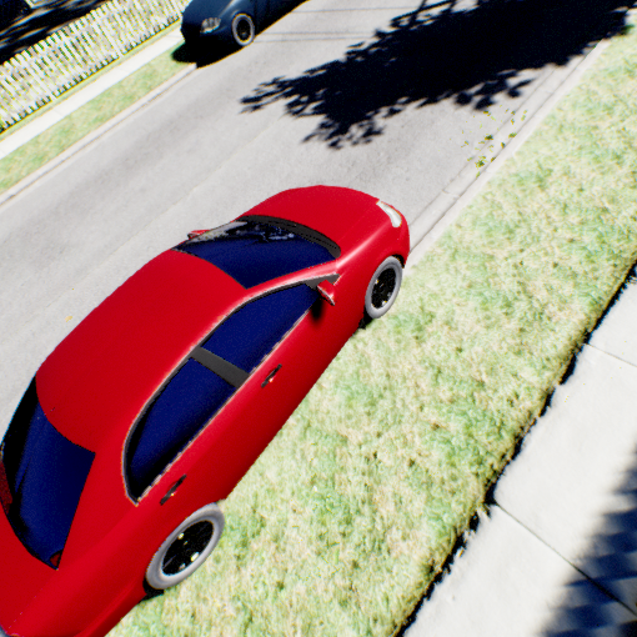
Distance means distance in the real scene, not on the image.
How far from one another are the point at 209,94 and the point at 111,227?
4394mm

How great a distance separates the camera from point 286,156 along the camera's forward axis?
7.02 meters

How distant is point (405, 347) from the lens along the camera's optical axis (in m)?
4.30

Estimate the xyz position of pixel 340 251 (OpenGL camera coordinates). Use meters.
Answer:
(0.22, 0.66, -3.85)

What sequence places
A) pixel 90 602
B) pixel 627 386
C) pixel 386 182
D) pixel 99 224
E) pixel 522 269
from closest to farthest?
pixel 90 602, pixel 627 386, pixel 522 269, pixel 386 182, pixel 99 224

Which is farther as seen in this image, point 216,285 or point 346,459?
point 346,459

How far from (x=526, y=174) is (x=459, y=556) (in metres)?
4.54

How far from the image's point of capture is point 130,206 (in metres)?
7.50

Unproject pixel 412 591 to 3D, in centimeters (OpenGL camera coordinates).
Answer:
(73, -209, -320)

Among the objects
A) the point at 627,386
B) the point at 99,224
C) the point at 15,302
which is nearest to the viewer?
the point at 627,386

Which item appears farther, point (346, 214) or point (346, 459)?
point (346, 214)

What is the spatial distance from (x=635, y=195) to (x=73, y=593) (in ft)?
21.3

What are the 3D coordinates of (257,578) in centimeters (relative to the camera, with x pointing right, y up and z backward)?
(-51, -220, -355)

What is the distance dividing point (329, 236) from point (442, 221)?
1.90 m

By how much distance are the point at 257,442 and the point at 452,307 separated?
2.48 m

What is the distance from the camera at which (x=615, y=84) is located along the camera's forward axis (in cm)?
558

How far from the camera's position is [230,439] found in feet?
10.9

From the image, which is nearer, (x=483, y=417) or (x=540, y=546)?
(x=540, y=546)

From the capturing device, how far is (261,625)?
133 inches

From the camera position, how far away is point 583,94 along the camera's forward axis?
565 cm

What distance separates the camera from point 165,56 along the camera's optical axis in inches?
442

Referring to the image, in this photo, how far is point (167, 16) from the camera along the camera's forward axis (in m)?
12.8

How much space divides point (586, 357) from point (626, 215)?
194 centimetres
